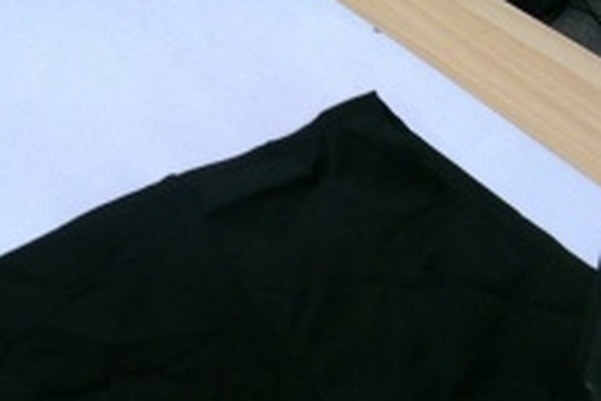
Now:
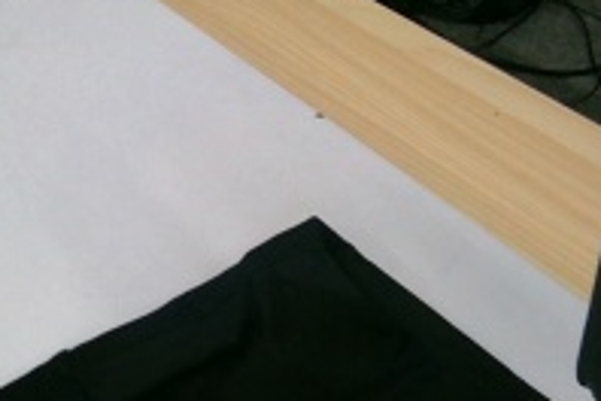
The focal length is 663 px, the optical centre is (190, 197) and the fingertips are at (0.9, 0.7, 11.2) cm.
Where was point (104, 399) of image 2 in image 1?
[209, 201]
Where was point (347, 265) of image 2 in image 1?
[398, 129]
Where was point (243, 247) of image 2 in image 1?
[312, 116]
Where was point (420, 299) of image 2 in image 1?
[451, 160]
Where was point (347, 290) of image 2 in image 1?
[398, 143]
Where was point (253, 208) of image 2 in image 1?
[321, 90]
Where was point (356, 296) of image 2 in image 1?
[405, 149]
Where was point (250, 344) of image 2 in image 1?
[318, 179]
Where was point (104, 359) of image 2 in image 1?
[206, 179]
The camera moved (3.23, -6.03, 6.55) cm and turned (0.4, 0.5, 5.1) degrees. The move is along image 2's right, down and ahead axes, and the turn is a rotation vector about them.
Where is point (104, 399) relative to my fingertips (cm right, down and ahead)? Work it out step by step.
In image 1: (209, 201)
Lens distortion: small
Without the rotation = (209, 201) rotated by (-0.4, -0.5, -5.1) degrees = (204, 204)
Parallax in y = 204 - 399 = -195 px
Pixels from centre = 204 - 197 = 7 px
Depth = (focal length * move down - pixels from centre * move ahead) / parallax = (663 * (-6.03) - 7 * 6.55) / (-195) = (-3997.89 - 45.85) / (-195) = -4043.74 / (-195) = 20.7 cm
Right of the camera = (x - centre x) * depth / focal length = (104 - 190) * 20.7 / 663 = -2.7 cm
Down from the camera = (y - centre y) * depth / focal length = (399 - 197) * 20.7 / 663 = 6.3 cm
From the fingertips = (right, down, depth) - fingertips = (-2.7, 6.3, 20.7) - (0.9, 0.7, 11.2) = (-3.6, 5.6, 9.5) cm
Would the fingertips close on that exact spot? no
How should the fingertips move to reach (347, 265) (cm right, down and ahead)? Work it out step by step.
In image 1: (398, 129)
Lens distortion: small
Without the rotation = (398, 129) rotated by (-0.4, -0.5, -5.1) degrees = (385, 116)
Parallax in y = 116 - 265 = -149 px
Pixels from centre = 116 - 197 = -81 px
Depth = (focal length * move down - pixels from centre * move ahead) / parallax = (663 * (-6.03) - (-81) * 6.55) / (-149) = (-3997.89 - (-530.55)) / (-149) = -3467.34 / (-149) = 23.3 cm
Right of the camera = (x - centre x) * depth / focal length = (347 - 190) * 23.3 / 663 = 5.5 cm
Down from the camera = (y - centre y) * depth / focal length = (265 - 197) * 23.3 / 663 = 2.4 cm
From the fingertips = (right, down, depth) - fingertips = (5.5, 2.4, 23.3) - (0.9, 0.7, 11.2) = (4.6, 1.7, 12.1) cm
Would the fingertips close on that exact spot? no
